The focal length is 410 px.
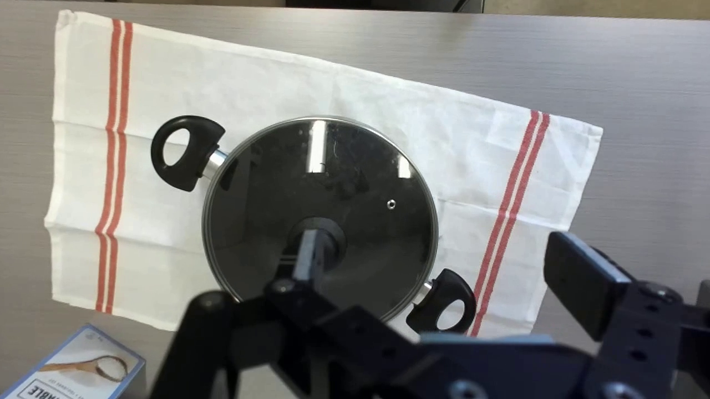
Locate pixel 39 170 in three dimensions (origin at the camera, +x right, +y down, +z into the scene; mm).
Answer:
(-418, -40, 539)

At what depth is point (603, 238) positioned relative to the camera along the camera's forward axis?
0.523 metres

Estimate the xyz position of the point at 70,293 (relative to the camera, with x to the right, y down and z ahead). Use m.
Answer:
(-0.409, 0.133, 0.585)

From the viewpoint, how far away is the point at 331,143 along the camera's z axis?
0.399m

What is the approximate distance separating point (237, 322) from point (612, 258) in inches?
22.05

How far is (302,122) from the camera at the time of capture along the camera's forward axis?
0.403m

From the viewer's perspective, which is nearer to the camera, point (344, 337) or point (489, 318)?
point (344, 337)

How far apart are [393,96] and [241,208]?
22.2 cm

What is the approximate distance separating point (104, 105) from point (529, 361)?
57.2cm

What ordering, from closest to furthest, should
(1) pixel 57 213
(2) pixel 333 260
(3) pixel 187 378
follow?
(3) pixel 187 378
(2) pixel 333 260
(1) pixel 57 213

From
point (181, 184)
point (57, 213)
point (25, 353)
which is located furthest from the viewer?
point (25, 353)

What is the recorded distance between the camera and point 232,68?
0.491 metres

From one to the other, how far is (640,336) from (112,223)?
1.992 feet

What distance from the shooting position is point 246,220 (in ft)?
1.383

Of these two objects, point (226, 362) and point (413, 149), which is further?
point (413, 149)

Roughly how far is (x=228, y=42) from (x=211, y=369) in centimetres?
47.4

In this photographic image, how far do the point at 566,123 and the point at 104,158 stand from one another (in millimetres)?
582

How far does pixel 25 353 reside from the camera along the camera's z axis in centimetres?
61.6

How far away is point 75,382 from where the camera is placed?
47.1 cm

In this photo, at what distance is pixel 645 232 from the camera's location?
51.8 cm

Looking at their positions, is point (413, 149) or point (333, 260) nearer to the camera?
point (333, 260)

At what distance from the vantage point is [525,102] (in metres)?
0.484

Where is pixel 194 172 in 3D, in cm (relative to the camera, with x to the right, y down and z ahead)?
(-16.9, -3.0, 43.0)
